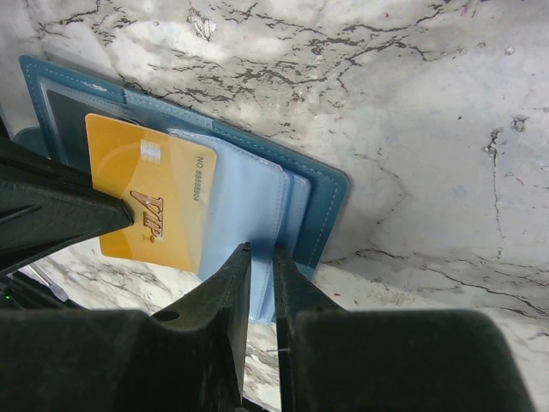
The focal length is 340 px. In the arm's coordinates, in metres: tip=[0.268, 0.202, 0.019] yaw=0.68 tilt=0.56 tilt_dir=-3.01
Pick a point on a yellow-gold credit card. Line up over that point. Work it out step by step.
Yellow-gold credit card: pixel (159, 172)
Where the gripper would land: (263, 252)
Gap right in the picture ≈ -0.047 m
Gap up in the picture ≈ 0.031 m
Picture right, in the arm's axes = (cos(yaw), sin(yaw)) = (cos(0.68), sin(0.68)) = (0.778, 0.629)
Picture up, in the arm's axes = (-sin(yaw), cos(yaw)) = (-0.629, 0.778)
Move = gap right * picture right + gap up * picture up = -0.047 * (0.778, 0.629) + 0.031 * (-0.629, 0.778) = (-0.056, -0.005) m
Goal = tip + move = (0.268, 0.202) + (-0.056, -0.005) = (0.212, 0.197) m
Length of the move = sqrt((-0.056)^2 + (-0.005)^2) = 0.056 m
Lined up to begin with (within 0.02 m)? 0.056 >= 0.02, so no
